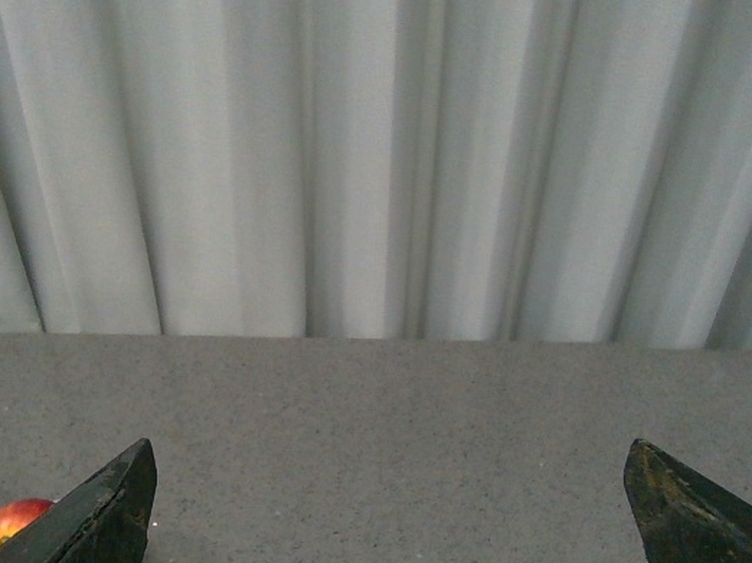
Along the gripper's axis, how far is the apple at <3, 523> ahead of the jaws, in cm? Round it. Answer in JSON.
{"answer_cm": 15}
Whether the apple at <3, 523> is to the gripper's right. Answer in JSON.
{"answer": false}
